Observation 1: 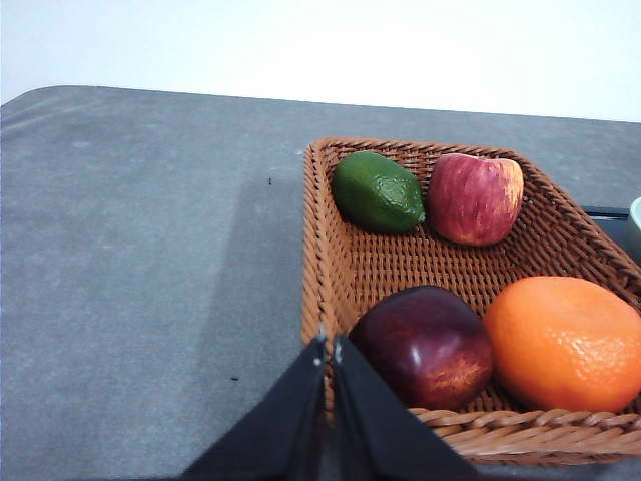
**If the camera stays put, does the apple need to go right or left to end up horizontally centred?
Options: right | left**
left

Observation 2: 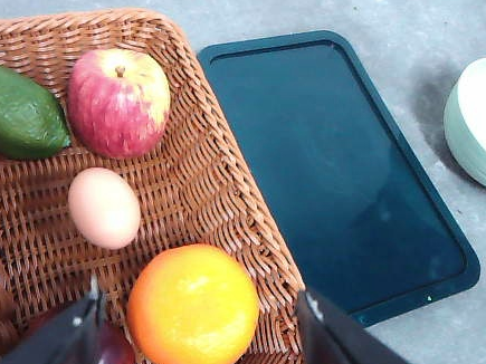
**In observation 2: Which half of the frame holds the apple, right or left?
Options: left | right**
left

